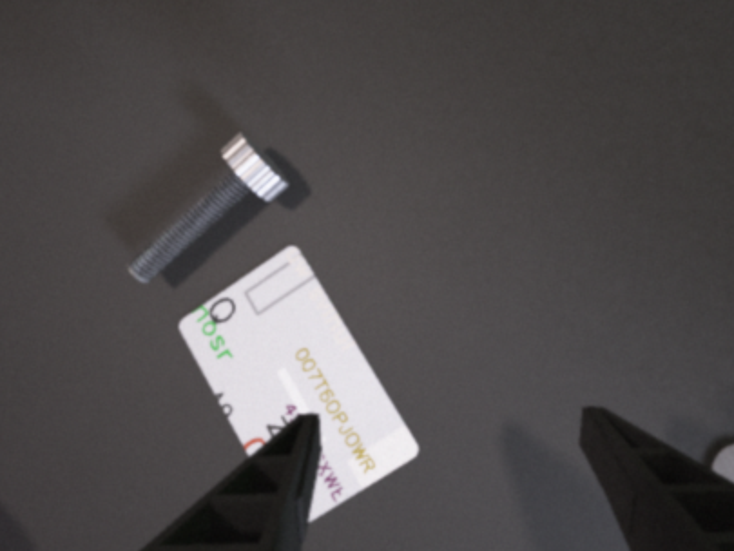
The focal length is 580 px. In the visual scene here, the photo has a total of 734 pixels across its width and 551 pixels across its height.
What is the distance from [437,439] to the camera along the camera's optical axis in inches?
7.61

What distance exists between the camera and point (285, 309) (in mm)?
209

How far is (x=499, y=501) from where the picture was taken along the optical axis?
0.187 metres

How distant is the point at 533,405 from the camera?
0.187 m

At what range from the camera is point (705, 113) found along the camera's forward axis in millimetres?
182

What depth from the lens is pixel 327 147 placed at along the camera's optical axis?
212 millimetres

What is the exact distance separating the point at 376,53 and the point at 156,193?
0.099m

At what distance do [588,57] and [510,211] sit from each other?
5.9 cm

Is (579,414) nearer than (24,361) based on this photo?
Yes

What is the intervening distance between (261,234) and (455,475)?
10.9cm

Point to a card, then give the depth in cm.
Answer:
(292, 368), 20.7 cm

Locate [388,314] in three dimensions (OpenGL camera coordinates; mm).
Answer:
(8, -14, -201)

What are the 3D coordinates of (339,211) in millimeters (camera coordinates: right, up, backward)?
(-10, 23, -209)

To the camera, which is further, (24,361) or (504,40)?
(24,361)

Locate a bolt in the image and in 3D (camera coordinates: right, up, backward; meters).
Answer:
(212, 205), at (-0.053, 0.024, -0.203)

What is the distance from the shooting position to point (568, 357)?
0.186m

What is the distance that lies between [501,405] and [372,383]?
44mm

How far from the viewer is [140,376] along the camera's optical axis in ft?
0.726
